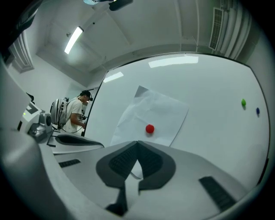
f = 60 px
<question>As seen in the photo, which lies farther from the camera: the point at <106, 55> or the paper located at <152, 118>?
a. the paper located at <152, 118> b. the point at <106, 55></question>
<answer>b</answer>
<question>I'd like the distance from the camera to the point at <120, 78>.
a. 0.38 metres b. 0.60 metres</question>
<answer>a</answer>
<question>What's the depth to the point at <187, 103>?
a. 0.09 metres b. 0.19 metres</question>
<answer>b</answer>
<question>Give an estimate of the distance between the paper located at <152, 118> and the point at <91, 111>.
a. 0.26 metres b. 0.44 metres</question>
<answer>b</answer>
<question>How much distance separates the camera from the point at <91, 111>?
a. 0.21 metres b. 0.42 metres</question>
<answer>b</answer>
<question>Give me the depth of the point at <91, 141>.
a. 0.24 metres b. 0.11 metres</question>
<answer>b</answer>
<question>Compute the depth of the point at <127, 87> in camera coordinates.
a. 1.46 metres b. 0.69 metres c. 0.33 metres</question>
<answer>c</answer>
